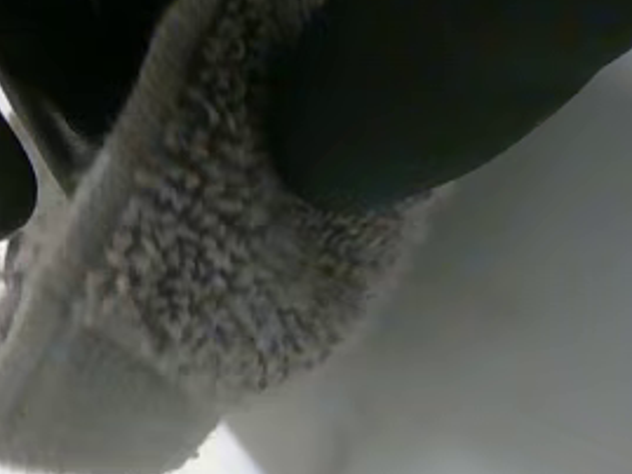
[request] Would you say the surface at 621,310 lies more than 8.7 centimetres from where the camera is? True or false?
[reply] True.
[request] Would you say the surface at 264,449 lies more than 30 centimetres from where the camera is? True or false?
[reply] False.
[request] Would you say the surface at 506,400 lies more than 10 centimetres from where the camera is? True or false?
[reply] True.
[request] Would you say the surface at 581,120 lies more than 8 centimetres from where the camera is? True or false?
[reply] True.
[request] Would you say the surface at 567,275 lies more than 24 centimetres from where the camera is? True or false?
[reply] False.
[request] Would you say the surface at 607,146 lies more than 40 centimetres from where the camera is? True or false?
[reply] False.
